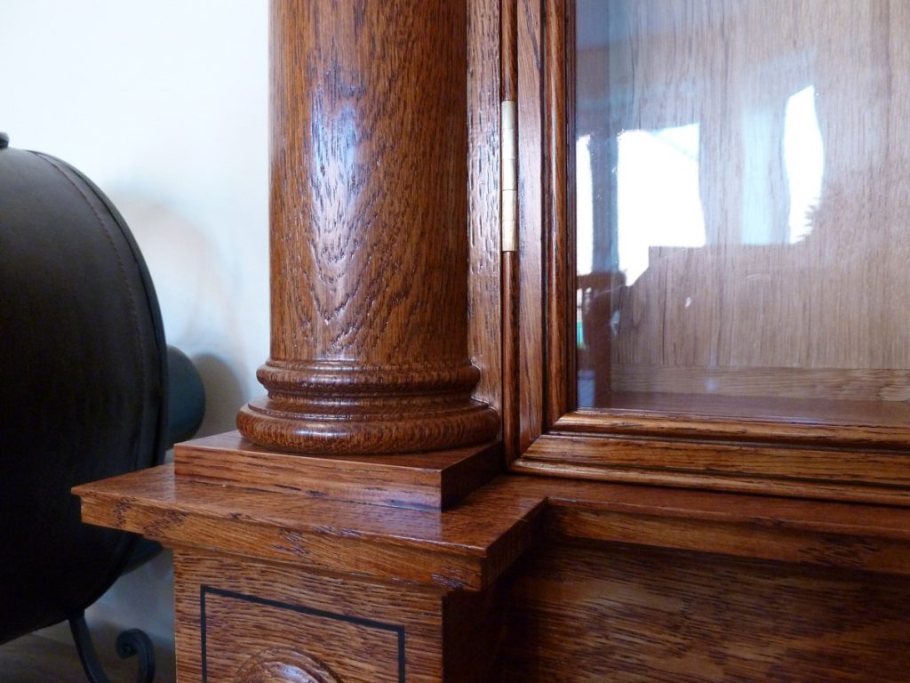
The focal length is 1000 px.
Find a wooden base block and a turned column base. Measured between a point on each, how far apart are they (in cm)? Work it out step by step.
Wooden base block: pixel (340, 472), depth ≈ 41.1 cm
Turned column base: pixel (366, 409), depth ≈ 42.7 cm
Offset across the image ≈ 2.7 cm
Depth offset = 42.7 - 41.1 = 1.6 cm
Distance = sqrt(offset across the image^2 + depth offset^2) = sqrt(2.7^2 + 1.6^2) = 3.1 cm
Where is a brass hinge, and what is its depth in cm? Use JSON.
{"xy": [508, 176], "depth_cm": 44.9}
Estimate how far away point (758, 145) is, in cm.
46.1
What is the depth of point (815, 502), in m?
0.402
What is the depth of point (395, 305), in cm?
43.3
